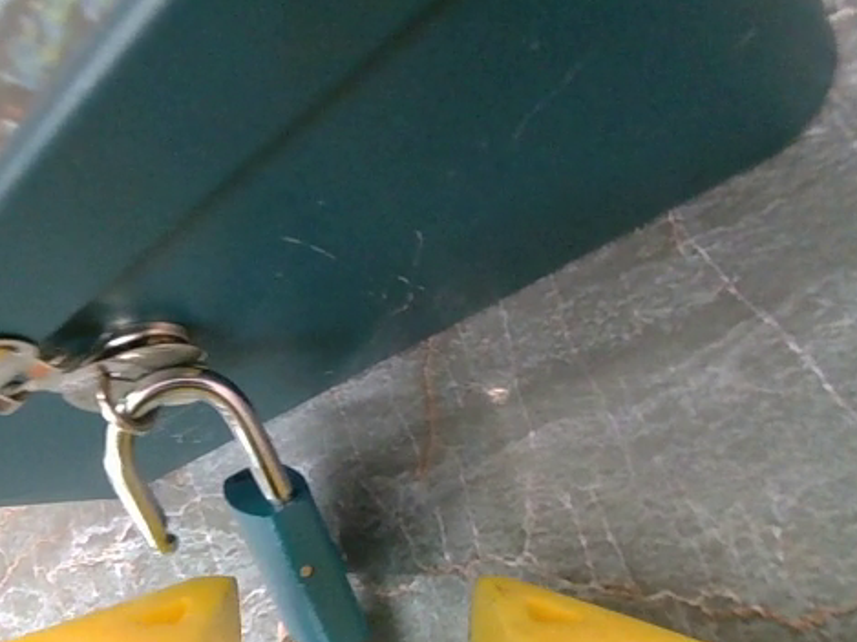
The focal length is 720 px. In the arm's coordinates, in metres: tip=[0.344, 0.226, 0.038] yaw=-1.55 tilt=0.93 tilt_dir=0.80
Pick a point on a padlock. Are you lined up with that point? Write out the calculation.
Padlock: pixel (296, 558)
Where the gripper would land if lowered straight down: (452, 588)
Offset right in the image ~ -0.013 m
Offset up in the image ~ 0.005 m
Image right, in the arm's axes = (cos(yaw), sin(yaw)) = (cos(-1.55), sin(-1.55)) = (0.021, -1.000)
Image up, in the arm's axes = (-sin(yaw), cos(yaw)) = (1.000, 0.021)
Move = offset right * image right + offset up * image up = -0.013 * (0.021, -1.000) + 0.005 * (1.000, 0.021) = (0.005, 0.013) m
Target = tip + move = (0.344, 0.226) + (0.005, 0.013) = (0.349, 0.239) m
Distance to move = sqrt(0.005**2 + 0.013**2) = 0.014 m
Lined up (within 0.02 m)? 0.014 < 0.02, so yes
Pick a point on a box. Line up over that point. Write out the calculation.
Box: pixel (494, 128)
Where the gripper would land if lowered straight down: (452, 588)
Offset right in the image ~ 0.033 m
Offset up in the image ~ 0.050 m
Image right, in the arm's axes = (cos(yaw), sin(yaw)) = (cos(-1.55), sin(-1.55)) = (0.021, -1.000)
Image up, in the arm's axes = (-sin(yaw), cos(yaw)) = (1.000, 0.021)
Move = offset right * image right + offset up * image up = 0.033 * (0.021, -1.000) + 0.050 * (1.000, 0.021) = (0.051, -0.032) m
Target = tip + move = (0.344, 0.226) + (0.051, -0.032) = (0.395, 0.194) m
Distance to move = sqrt(0.051**2 + (-0.032)**2) = 0.060 m
Lined up already (within 0.02 m)? 0.060 >= 0.02, so no
